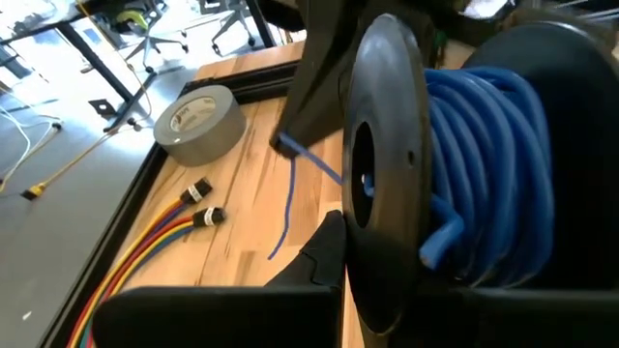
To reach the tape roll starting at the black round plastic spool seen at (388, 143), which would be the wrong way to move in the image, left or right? Right.
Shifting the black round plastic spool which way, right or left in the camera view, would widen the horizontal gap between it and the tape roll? Right.
